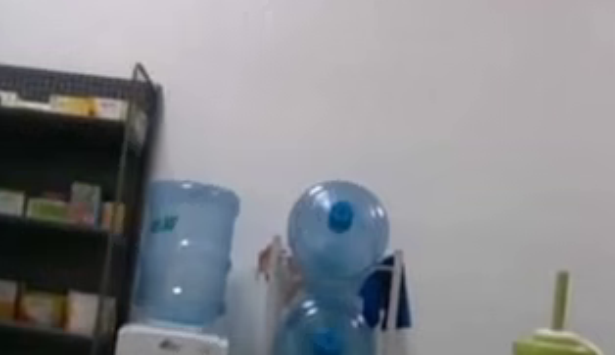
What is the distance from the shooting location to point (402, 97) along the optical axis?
7.231 feet

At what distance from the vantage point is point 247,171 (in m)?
2.12

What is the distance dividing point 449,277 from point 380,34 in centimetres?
82.4

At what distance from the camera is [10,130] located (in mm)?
1951

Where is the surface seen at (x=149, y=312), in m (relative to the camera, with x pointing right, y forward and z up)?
(-0.451, 1.764, -0.385)

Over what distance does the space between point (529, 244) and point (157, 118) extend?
4.178 ft

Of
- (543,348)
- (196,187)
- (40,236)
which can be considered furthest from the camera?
(40,236)

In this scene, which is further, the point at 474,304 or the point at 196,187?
the point at 474,304

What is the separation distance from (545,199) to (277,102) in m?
0.92

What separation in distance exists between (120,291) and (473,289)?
3.712 feet

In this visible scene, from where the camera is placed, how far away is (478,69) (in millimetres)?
2239

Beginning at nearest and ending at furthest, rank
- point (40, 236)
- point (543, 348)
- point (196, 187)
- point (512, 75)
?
point (543, 348)
point (196, 187)
point (40, 236)
point (512, 75)

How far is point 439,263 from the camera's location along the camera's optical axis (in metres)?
2.13

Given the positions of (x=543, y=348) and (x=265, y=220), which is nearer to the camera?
(x=543, y=348)

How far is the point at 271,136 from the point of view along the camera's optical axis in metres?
2.15

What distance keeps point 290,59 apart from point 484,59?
628 millimetres

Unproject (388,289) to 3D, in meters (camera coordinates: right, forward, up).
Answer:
(0.214, 1.763, -0.304)

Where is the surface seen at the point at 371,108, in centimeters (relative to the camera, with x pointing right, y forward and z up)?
(19.7, 218.9, 21.7)

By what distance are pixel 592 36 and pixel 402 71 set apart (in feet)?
2.03

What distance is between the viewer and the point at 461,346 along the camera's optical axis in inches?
82.35

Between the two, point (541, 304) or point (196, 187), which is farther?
point (541, 304)

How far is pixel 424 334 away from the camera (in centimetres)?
208.7

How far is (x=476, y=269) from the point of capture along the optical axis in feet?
7.01
